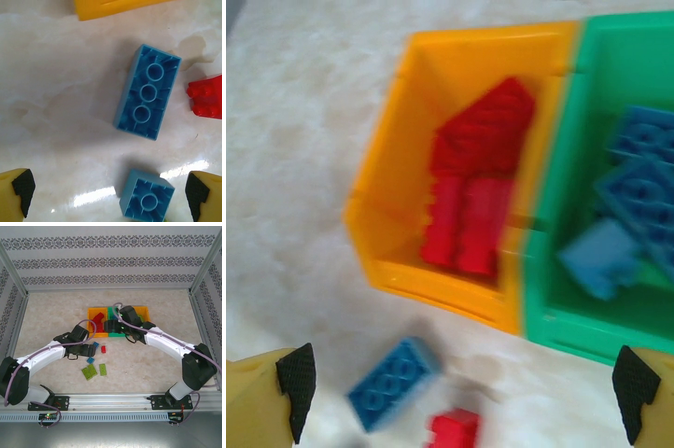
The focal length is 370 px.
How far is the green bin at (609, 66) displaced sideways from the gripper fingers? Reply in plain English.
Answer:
My estimate is 0.086 meters to the right.
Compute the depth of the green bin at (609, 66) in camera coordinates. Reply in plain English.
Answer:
The camera is 0.210 meters from the green bin at (609, 66).
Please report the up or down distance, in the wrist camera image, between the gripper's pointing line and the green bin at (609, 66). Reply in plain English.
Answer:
Target offset 0.065 meters up.
